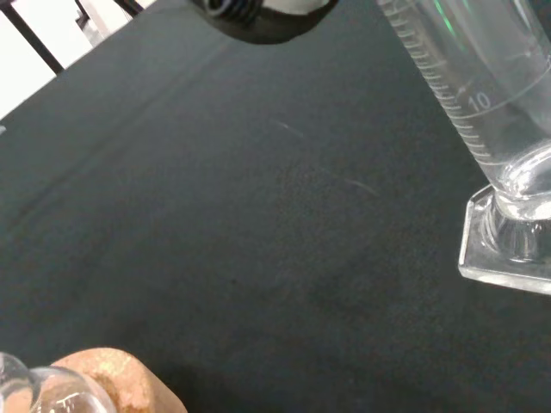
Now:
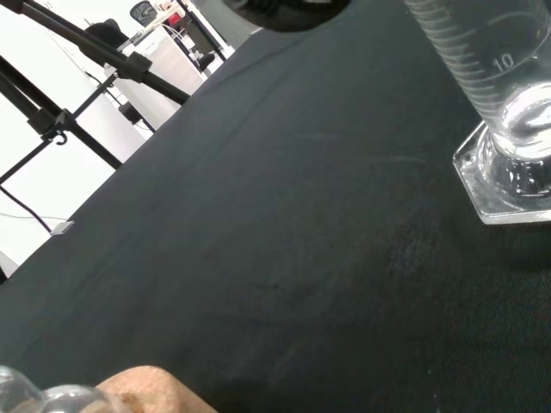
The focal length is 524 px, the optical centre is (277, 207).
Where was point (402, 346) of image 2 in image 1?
[345, 372]
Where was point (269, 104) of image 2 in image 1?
[231, 65]
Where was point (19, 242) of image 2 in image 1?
out of view
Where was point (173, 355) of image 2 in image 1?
[125, 325]
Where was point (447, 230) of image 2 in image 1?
[393, 273]
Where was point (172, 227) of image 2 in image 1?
[120, 179]
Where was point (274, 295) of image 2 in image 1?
[230, 290]
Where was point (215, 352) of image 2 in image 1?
[170, 332]
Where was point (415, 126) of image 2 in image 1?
[376, 153]
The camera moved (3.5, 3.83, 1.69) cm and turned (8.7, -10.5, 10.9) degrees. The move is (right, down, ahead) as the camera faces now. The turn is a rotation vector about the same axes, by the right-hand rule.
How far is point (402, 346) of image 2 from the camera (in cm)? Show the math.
Match in image 1: (345, 372)
Lens distortion: small
Corrected for the turn = (345, 372) rotated by (-8.7, 10.5, -10.9) degrees = (496, 447)
Disparity in y = 447 - 346 = 101 px
Pixels from centre = 447 - 207 = 240 px
Depth = (focal length × move down - pixels from centre × move ahead) / disparity = (524 × 3.83 - 240 × 1.69) / 101 = (2006.92 - 405.6) / 101 = 1601.32 / 101 = 15.9 cm
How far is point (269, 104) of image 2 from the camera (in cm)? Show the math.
Match in image 1: (231, 65)
Lens distortion: small
Corrected for the turn = (231, 65) rotated by (-8.7, 10.5, -10.9) degrees = (309, 150)
Disparity in y = 150 - 104 = 46 px
Pixels from centre = 150 - 207 = -57 px
Depth = (focal length × move down - pixels from centre × move ahead) / disparity = (524 × 3.83 - (-57) × 1.69) / 46 = (2006.92 - (-96.33)) / 46 = 2103.25 / 46 = 45.7 cm
